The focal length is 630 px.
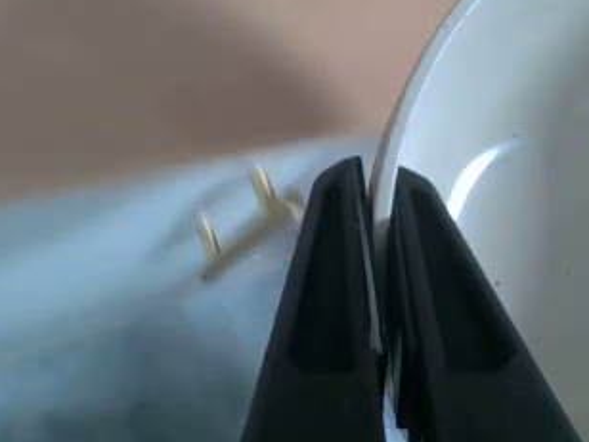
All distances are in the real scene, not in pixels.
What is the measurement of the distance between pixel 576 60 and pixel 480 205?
0.04m

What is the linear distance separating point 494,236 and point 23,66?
131 millimetres

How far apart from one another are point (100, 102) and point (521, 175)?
11.5cm

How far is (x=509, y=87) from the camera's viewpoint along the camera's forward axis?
15.1 cm

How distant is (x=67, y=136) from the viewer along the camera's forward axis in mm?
166

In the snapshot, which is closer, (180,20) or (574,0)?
(574,0)

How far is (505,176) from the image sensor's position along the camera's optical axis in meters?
0.16

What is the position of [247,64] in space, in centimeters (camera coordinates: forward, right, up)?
(20.1, -1.5, 5.0)

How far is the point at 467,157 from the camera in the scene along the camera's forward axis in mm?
157

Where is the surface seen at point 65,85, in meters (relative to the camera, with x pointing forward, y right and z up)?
(0.170, -0.061, 0.036)

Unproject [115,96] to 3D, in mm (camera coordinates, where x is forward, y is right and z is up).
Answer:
(176, -49, 34)

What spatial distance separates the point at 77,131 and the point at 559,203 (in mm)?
130

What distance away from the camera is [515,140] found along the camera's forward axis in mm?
162

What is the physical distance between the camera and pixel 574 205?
0.545ft

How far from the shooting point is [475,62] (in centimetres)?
13.8

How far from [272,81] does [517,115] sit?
81mm

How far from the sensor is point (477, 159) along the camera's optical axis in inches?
6.27

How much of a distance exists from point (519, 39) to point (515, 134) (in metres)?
0.03

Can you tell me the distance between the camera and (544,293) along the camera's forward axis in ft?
0.54
